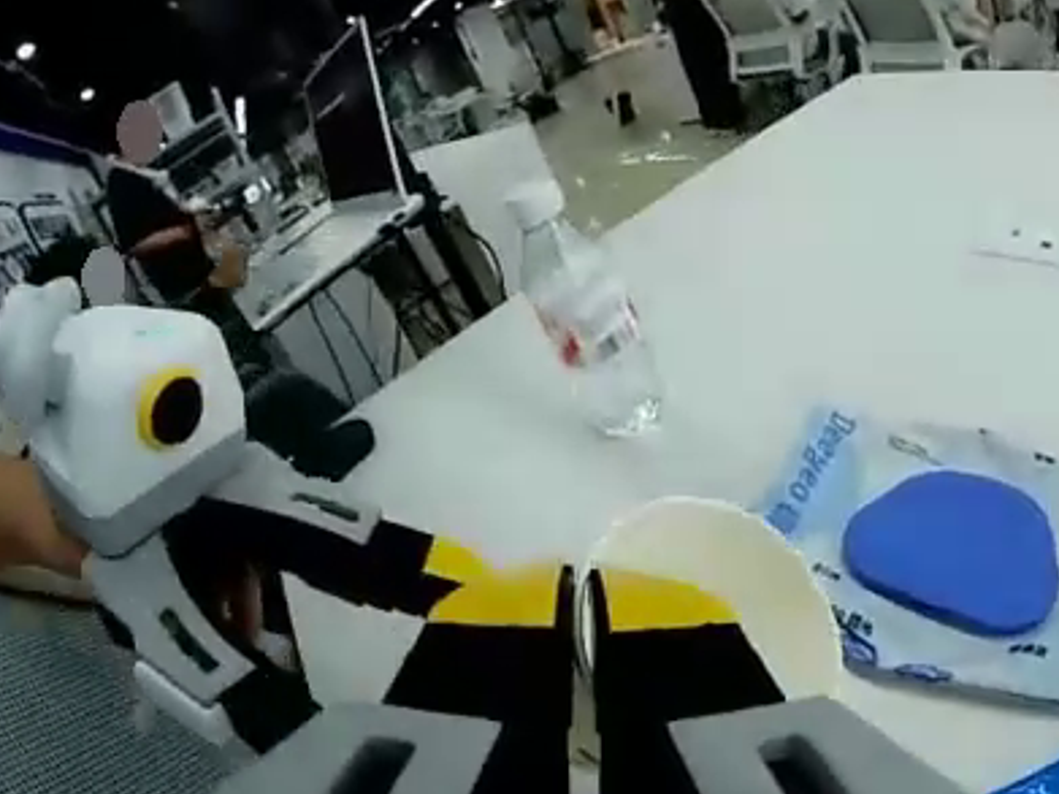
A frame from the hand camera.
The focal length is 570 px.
If the bottle at column 572, row 283 were nudged slightly to the right in the image, would the gap between it and the wipes pack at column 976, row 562 in the photo shrink?
A) yes
B) no
A

For a loop over y counting down from height-1 in top-left-origin pixel coordinates, which is reached first, the bottle at column 572, row 283 or the wipes pack?
A) the bottle
B) the wipes pack
B

If the bottle at column 572, row 283 were nudged slightly to the left from the camera's view, would the bottle at column 572, row 283 and the wipes pack end up closer together or further apart?
A) closer together
B) further apart
B

Stretching a string straight from the camera to each, which of the bottle at column 572, row 283 or the wipes pack needs more string?
A) the wipes pack
B) the bottle
B

Suppose a depth-based mist overlay is applied to the picture. Which of the wipes pack or the bottle at column 572, row 283 would be hidden more by the mist?
A) the wipes pack
B) the bottle
B

